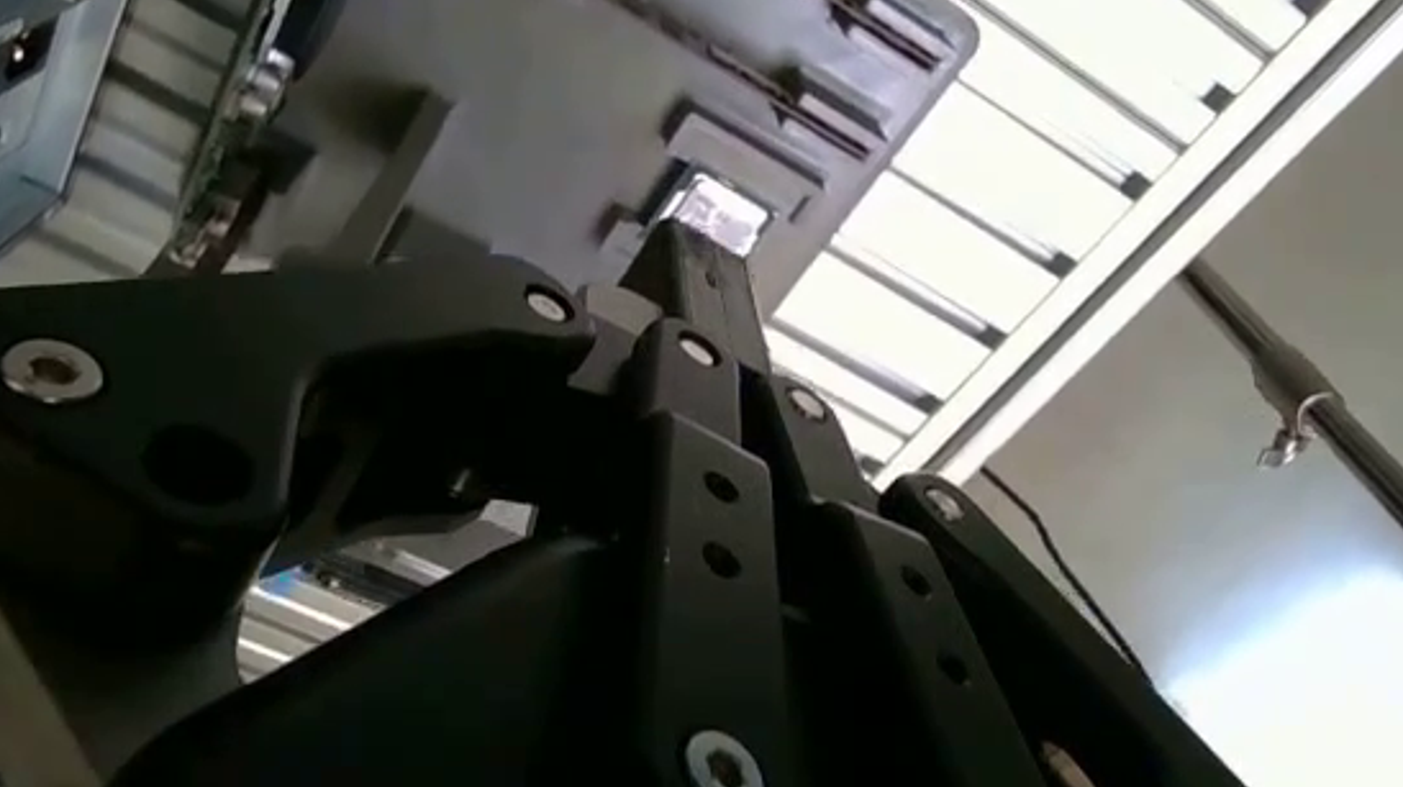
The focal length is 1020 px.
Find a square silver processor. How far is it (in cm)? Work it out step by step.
Location: (709, 206)
Edge pixels: (674, 192), (761, 236)
Apparent span = sqrt((761 - 674)**2 + (236 - 192)**2) = 97 px
True span ~ 3.5 cm
Depth = focal length * true span / apparent span = 1020 * 3.5 / 97 = 36.8 cm
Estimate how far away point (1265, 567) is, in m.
1.528
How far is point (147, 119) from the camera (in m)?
0.363
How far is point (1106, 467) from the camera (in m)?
1.413
